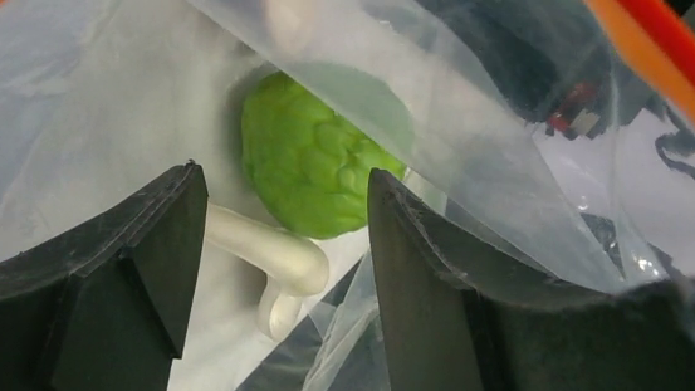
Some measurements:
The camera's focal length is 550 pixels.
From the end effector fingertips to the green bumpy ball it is 6.5 centimetres.
